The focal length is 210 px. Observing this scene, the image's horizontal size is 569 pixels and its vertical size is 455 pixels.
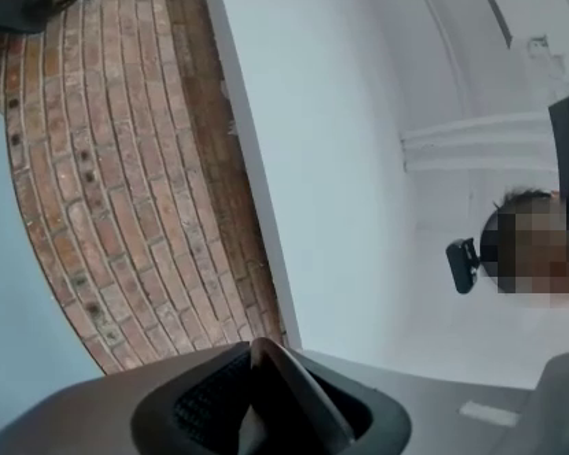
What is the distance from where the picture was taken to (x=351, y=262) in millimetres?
999

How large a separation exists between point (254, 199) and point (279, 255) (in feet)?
0.70

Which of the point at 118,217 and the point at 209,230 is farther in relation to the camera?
the point at 209,230

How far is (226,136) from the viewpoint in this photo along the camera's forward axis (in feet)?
2.24

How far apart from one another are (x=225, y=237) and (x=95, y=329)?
1.657 ft

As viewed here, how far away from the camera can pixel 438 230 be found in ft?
5.40

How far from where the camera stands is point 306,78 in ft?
2.40

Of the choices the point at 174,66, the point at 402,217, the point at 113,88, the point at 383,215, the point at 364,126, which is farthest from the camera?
the point at 402,217

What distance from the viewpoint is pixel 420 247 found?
180.1 cm

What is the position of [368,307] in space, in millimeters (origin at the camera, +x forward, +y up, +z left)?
(1187, -487, -524)

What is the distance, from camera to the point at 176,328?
0.58 meters

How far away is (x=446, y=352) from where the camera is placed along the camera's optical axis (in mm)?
1524

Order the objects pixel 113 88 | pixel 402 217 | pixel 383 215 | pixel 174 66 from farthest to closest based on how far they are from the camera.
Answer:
pixel 402 217, pixel 383 215, pixel 174 66, pixel 113 88

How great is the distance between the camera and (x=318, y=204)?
0.80 meters

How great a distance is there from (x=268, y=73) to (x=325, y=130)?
320mm

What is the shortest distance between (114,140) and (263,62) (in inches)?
20.66

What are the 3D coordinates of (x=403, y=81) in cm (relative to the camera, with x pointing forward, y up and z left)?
(141.3, 120.0, -97.9)

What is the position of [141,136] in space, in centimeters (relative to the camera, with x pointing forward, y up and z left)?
(49.9, 27.2, 40.3)

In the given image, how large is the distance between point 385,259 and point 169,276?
1.28 metres

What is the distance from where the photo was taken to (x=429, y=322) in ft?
6.00

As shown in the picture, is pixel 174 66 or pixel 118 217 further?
pixel 174 66

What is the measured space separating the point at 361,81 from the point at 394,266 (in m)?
1.24

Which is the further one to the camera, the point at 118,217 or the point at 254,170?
the point at 254,170
